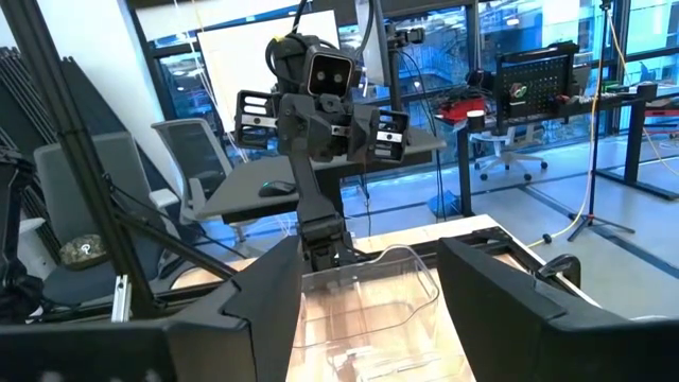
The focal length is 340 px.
**What is the depth value of the spot at (515, 195)?
A) 146 cm B) 297 cm**
B) 297 cm

**What is the depth value of the spot at (610, 222)?
A) 229 cm B) 329 cm**
A) 229 cm

**What is the depth value of the spot at (394, 198)?
A) 178 cm B) 603 cm C) 327 cm**
C) 327 cm

**What is the depth value of the spot at (589, 113)?
A) 132 cm B) 80 cm C) 49 cm D) 216 cm**
D) 216 cm

**What is the depth value of the spot at (486, 179)?
A) 479 cm B) 339 cm**
B) 339 cm

